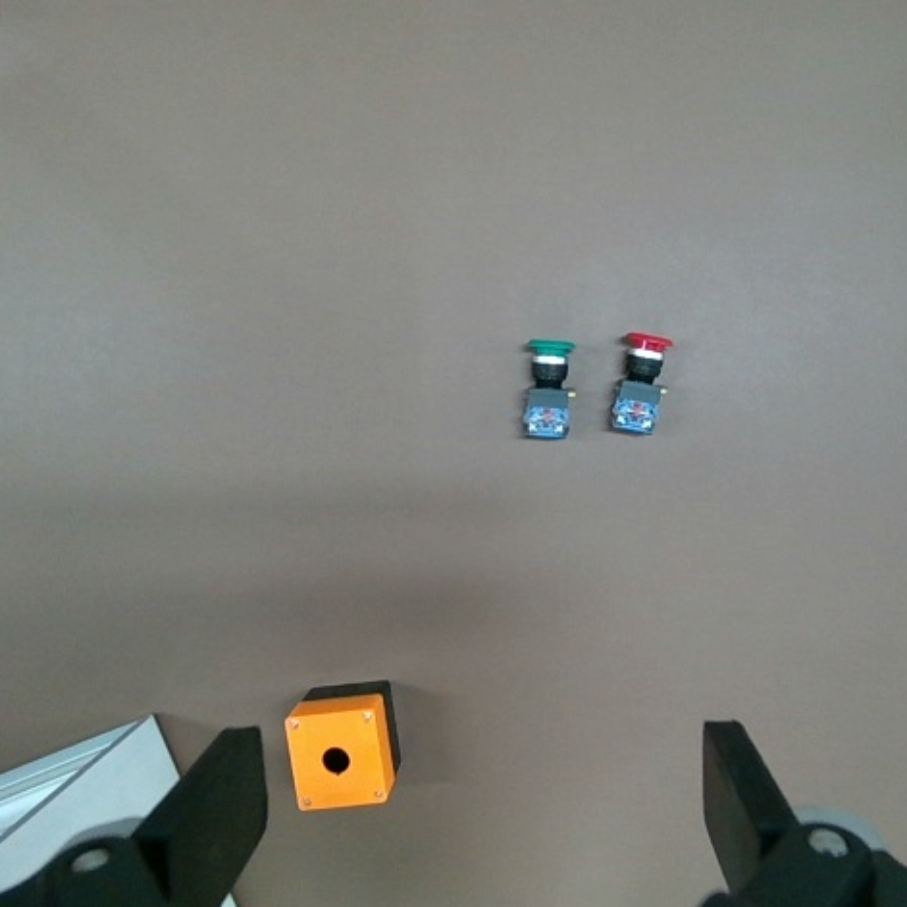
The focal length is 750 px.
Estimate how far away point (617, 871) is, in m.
0.660
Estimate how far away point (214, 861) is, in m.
0.125
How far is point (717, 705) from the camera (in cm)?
64.2
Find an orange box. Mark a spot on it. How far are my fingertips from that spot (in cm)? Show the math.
Where the fingertips would meet: at (485, 736), depth ≈ 16.4 cm
Orange box: at (343, 726), depth ≈ 58.7 cm
Ahead = object depth - fingertip depth = 58.7 - 16.4 = 42.3 cm
Right of the fingertips ≈ -14.0 cm
Down from the fingertips ≈ 14.7 cm
Total distance = √(ahead² + right² + down²) = √(42.3² + (-14.0)² + 14.7²) = 46.9 cm
